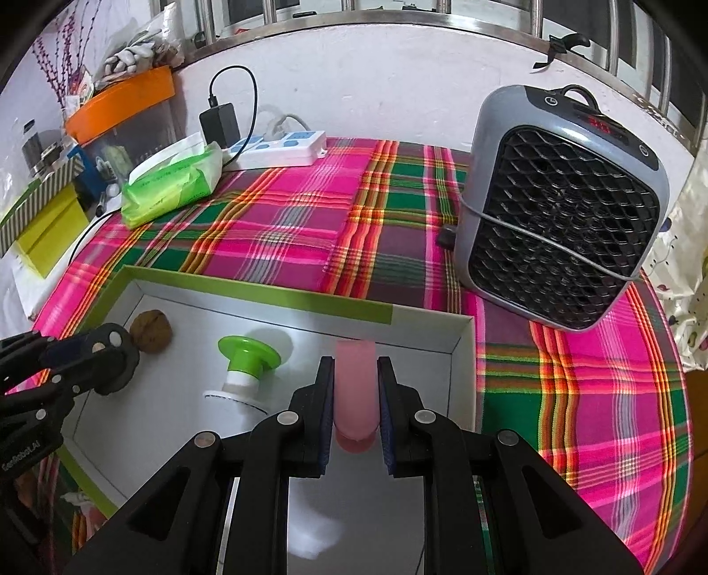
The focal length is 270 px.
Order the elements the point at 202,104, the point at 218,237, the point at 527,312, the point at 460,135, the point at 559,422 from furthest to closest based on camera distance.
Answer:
the point at 202,104
the point at 460,135
the point at 218,237
the point at 527,312
the point at 559,422

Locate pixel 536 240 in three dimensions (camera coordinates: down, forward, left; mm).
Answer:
(-28, 110, -91)

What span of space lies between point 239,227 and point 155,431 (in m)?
0.174

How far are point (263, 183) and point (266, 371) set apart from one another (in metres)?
0.227

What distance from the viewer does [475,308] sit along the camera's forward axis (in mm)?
159

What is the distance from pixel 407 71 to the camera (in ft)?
0.936

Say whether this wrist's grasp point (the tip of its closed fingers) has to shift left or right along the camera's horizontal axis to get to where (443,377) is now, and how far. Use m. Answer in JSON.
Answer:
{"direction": "right", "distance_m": 0.046}

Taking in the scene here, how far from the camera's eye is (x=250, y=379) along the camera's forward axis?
11.1cm

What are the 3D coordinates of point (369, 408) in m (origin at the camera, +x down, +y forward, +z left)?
(0.044, 0.101, -0.007)

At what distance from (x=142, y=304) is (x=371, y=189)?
23.6cm

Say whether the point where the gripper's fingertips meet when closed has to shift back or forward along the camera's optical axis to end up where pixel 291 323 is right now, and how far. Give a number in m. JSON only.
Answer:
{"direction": "forward", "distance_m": 0.020}

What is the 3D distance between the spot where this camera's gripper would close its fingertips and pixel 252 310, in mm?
68

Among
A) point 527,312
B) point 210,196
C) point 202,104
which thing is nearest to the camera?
point 527,312

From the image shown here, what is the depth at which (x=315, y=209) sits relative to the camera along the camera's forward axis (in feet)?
0.775

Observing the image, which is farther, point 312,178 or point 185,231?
point 312,178

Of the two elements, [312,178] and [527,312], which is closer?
[527,312]

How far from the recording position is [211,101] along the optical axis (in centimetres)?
27.7

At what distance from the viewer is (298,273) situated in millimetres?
183

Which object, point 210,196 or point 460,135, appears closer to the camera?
point 210,196

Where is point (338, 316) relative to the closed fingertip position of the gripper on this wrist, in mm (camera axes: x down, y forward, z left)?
(-27, 4, 8)

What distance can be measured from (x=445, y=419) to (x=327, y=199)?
22.2cm

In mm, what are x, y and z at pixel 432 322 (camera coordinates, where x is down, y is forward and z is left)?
(12, 122, -37)

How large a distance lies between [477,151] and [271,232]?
0.536 feet

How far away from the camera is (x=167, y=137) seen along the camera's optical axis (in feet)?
1.306

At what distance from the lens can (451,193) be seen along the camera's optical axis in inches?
9.98

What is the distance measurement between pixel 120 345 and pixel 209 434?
0.114 metres

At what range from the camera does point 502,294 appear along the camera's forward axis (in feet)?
0.464
